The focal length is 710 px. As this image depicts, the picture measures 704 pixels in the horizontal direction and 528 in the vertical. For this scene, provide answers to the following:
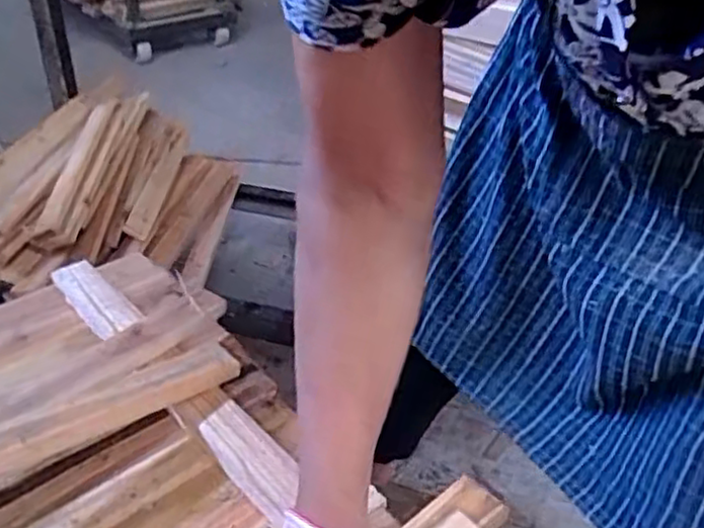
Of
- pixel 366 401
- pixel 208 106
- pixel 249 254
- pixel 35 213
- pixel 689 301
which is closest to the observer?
pixel 366 401

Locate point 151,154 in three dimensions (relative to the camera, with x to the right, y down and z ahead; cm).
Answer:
(-38.5, -21.1, 134.6)

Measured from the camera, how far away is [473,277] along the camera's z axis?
2.236 feet

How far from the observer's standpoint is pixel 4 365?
0.680 metres

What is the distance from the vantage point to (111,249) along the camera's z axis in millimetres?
1201

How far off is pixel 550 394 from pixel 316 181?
393mm

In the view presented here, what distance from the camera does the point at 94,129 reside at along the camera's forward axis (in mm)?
1332

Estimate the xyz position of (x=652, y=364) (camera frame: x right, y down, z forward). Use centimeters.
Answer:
(22.2, 7.5, 53.3)

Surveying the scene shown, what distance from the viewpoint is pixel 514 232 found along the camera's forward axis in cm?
64.2

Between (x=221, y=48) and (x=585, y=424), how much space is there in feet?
7.239

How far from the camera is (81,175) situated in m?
1.197

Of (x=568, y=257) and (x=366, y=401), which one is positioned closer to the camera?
(x=366, y=401)

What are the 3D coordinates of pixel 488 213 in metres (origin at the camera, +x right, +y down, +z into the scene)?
(0.124, -0.045, 0.651)

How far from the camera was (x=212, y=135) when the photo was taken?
7.943 ft

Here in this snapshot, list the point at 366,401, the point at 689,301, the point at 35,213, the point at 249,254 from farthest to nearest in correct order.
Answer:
1. the point at 249,254
2. the point at 35,213
3. the point at 689,301
4. the point at 366,401

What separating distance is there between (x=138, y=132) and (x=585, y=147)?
1042 mm

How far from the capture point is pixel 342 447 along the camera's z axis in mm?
405

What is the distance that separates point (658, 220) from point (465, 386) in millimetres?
267

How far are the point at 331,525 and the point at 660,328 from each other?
0.285 m

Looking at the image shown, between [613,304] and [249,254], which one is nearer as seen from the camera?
[613,304]

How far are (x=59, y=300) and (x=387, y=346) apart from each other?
50.8 cm

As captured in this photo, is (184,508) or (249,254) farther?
(249,254)

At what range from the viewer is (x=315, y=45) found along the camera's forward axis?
33.0 centimetres
